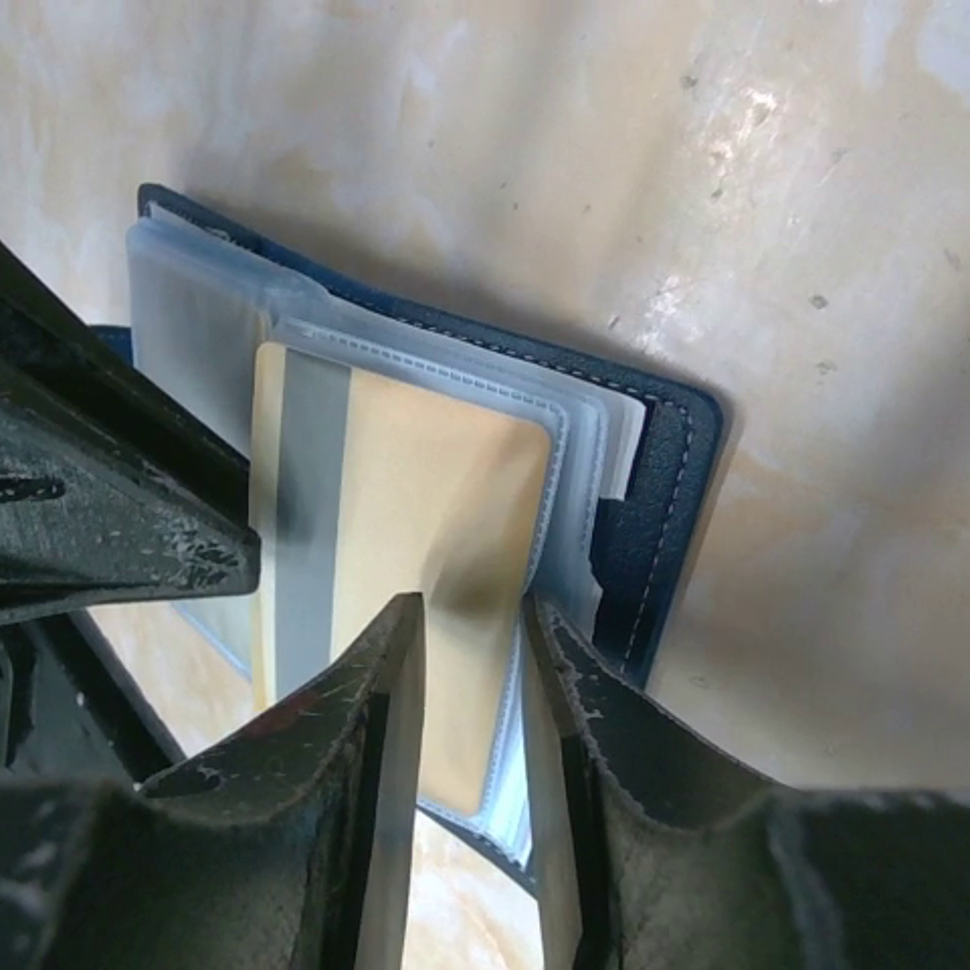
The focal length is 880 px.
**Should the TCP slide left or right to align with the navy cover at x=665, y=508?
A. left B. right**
B

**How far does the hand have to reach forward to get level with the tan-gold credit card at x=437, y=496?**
1.4 cm

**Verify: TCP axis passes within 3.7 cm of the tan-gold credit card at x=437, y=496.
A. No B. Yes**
B

